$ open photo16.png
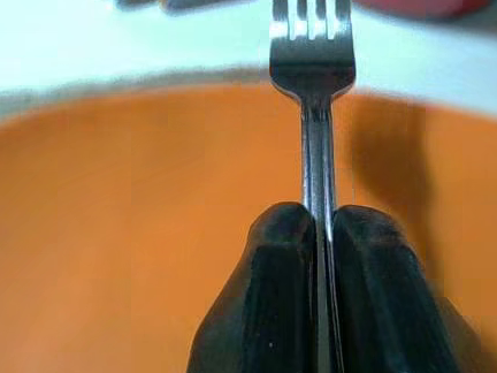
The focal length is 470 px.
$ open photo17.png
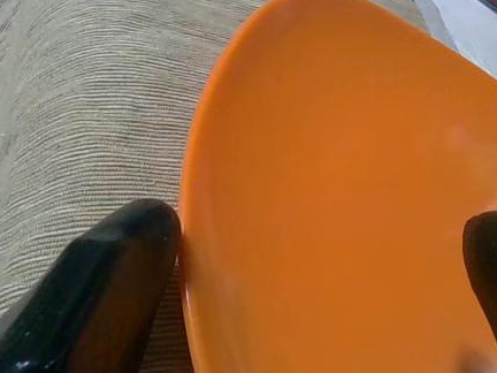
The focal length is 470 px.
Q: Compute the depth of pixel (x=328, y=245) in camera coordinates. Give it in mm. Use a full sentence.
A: Relative to the camera, pixel (x=328, y=245) sits at a depth of 127 mm.
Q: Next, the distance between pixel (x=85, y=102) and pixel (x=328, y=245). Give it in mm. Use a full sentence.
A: The distance from pixel (x=85, y=102) to pixel (x=328, y=245) is 78 mm.
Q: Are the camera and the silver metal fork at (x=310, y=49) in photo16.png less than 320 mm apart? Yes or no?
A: yes
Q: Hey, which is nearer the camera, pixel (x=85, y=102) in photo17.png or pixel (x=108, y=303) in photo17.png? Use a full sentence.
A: Comparing pixel (x=85, y=102) in photo17.png and pixel (x=108, y=303) in photo17.png, the smaller distance from the camera belongs to pixel (x=108, y=303) in photo17.png.
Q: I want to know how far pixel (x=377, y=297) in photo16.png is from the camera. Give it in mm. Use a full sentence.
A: The photo places pixel (x=377, y=297) in photo16.png at a depth of 64 mm.
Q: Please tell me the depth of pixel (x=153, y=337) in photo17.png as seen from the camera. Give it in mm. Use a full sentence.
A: Measured from the camera, pixel (x=153, y=337) in photo17.png is 95 mm away.
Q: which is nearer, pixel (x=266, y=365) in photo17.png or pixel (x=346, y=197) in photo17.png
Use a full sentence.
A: In the comparison between pixel (x=266, y=365) in photo17.png and pixel (x=346, y=197) in photo17.png, the closer to the camera is pixel (x=266, y=365) in photo17.png.
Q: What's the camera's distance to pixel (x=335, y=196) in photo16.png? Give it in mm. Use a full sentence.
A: Seen from the camera, pixel (x=335, y=196) in photo16.png lies at a depth of 106 mm.
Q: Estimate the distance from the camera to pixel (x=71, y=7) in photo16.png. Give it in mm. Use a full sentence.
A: The photo places pixel (x=71, y=7) in photo16.png at a depth of 245 mm.
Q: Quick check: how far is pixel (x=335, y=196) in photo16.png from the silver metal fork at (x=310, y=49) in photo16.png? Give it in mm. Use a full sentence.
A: Measured in 3D, the distance from pixel (x=335, y=196) in photo16.png to the silver metal fork at (x=310, y=49) in photo16.png is 48 mm.
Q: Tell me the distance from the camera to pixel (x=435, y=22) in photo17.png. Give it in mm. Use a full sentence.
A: The scene depth at pixel (x=435, y=22) in photo17.png is 263 mm.
